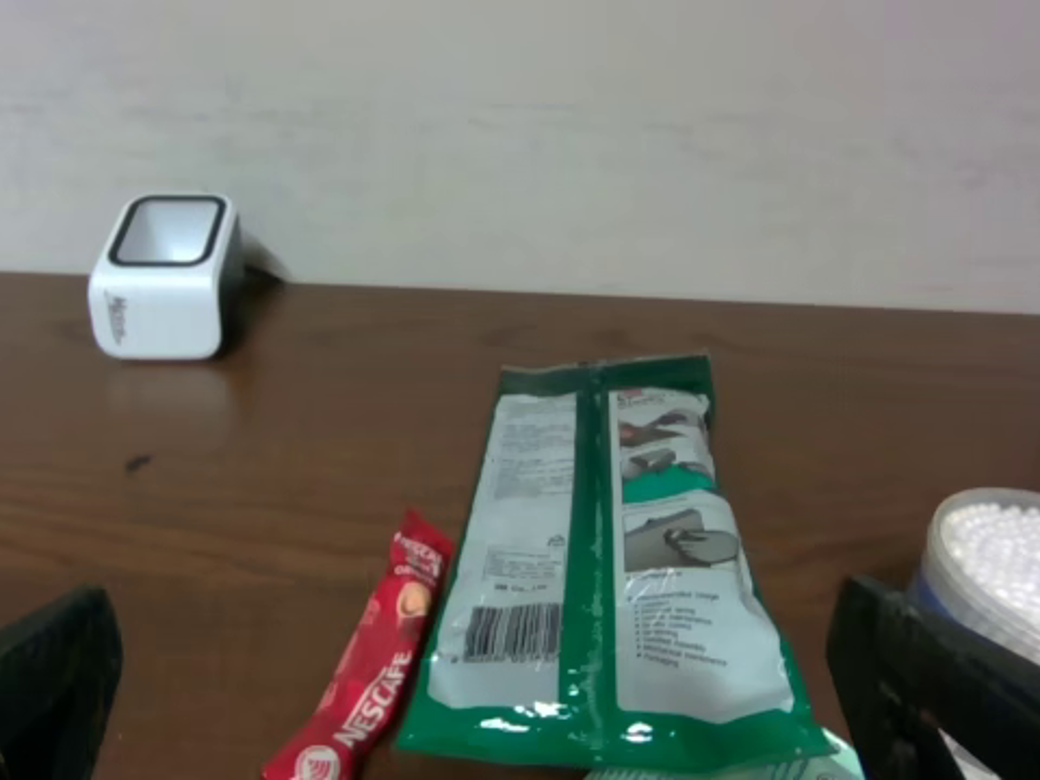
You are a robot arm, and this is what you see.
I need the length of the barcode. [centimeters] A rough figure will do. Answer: 4
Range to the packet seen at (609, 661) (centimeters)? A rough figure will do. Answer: 25
